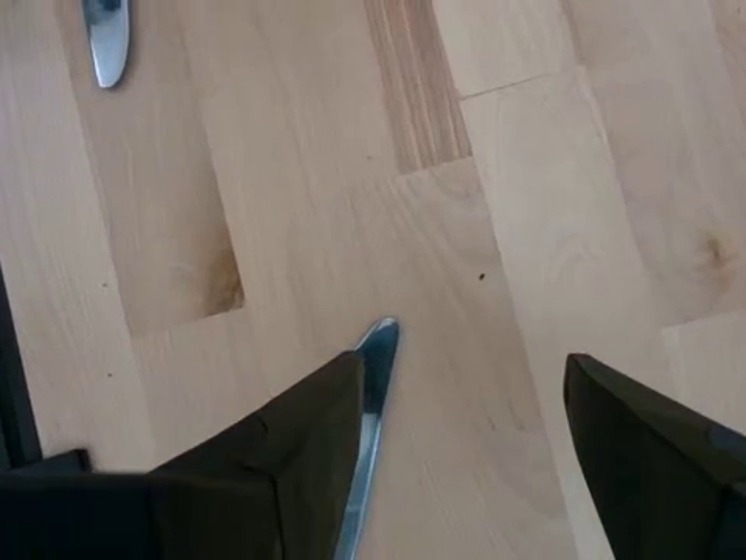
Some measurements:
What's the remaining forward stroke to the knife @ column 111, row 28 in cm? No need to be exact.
11
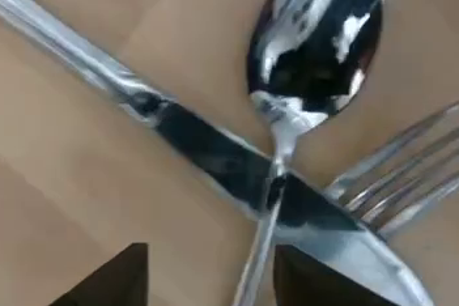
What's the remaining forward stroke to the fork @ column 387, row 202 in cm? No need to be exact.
3
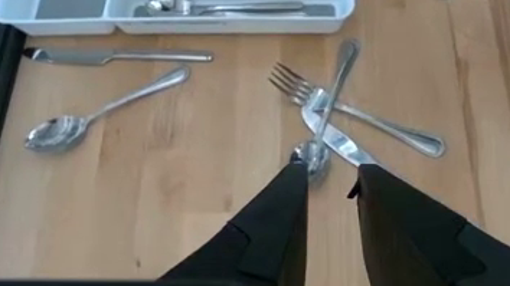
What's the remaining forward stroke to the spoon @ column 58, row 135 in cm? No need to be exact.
34
